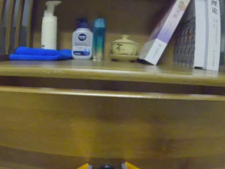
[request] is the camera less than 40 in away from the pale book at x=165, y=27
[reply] yep
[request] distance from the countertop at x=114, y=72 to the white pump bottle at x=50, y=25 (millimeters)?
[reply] About 353 mm, straight-line.
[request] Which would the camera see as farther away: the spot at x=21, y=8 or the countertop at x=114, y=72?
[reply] It would be the spot at x=21, y=8.
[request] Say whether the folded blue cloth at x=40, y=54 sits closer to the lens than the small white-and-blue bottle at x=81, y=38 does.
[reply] yep
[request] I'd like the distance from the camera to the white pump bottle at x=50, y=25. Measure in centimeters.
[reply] That's 47.6 cm.
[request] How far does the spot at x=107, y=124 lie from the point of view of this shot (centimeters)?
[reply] It's about 12.8 cm away.
